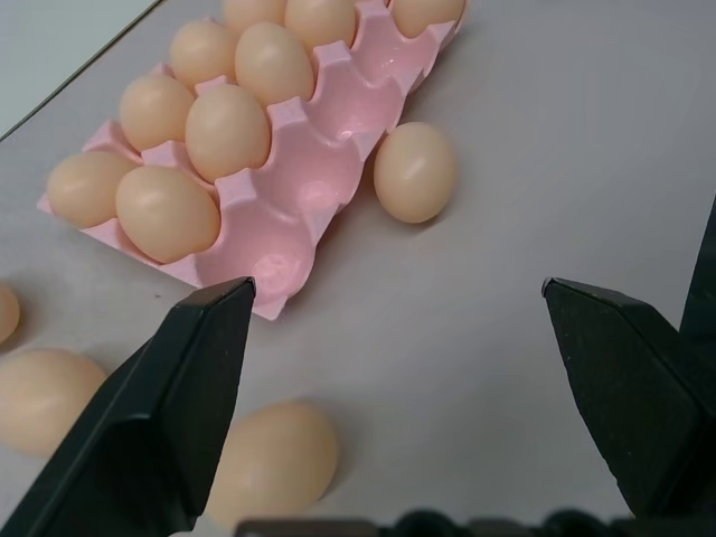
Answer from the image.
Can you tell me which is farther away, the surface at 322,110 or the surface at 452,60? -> surface at 452,60
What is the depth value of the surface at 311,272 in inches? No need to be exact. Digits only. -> 8
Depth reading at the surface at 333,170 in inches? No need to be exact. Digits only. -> 8
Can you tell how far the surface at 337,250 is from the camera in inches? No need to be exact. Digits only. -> 8
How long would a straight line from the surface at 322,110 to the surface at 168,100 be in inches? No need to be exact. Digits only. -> 3
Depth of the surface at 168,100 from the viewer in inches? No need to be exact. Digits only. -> 8
